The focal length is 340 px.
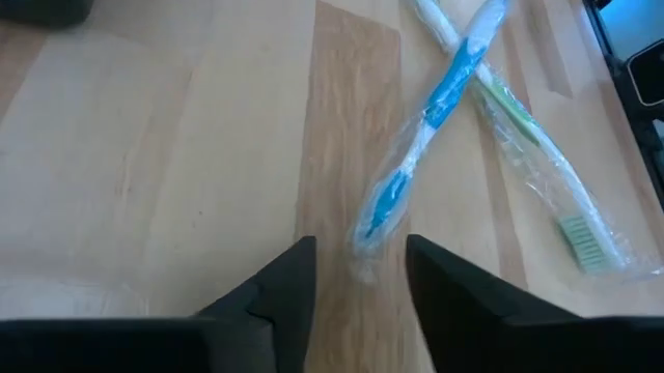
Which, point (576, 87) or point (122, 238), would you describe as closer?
point (122, 238)

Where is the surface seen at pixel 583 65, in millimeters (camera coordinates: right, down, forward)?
(180, -89, 239)

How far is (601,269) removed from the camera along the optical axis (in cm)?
16.4

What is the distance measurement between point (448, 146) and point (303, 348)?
0.113m

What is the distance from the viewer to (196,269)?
0.098 meters

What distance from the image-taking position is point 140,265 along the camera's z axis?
0.307 feet

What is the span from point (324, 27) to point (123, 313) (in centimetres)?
13.8

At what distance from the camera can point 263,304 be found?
0.062 m

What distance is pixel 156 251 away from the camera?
96mm

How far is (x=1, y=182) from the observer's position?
0.089 meters

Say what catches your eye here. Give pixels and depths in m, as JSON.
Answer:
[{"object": "blue toothbrush", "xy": [431, 123], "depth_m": 0.147}, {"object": "green toothbrush", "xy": [588, 245], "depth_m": 0.162}]

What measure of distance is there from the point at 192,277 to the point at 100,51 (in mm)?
83

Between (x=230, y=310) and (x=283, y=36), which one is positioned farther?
(x=283, y=36)

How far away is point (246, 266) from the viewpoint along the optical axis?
0.341 ft

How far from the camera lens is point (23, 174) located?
91mm

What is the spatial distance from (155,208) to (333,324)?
66 mm

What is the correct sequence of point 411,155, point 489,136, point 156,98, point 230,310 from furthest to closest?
point 489,136
point 411,155
point 156,98
point 230,310

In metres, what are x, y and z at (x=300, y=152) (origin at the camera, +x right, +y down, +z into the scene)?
(-0.013, -0.014, 0.126)
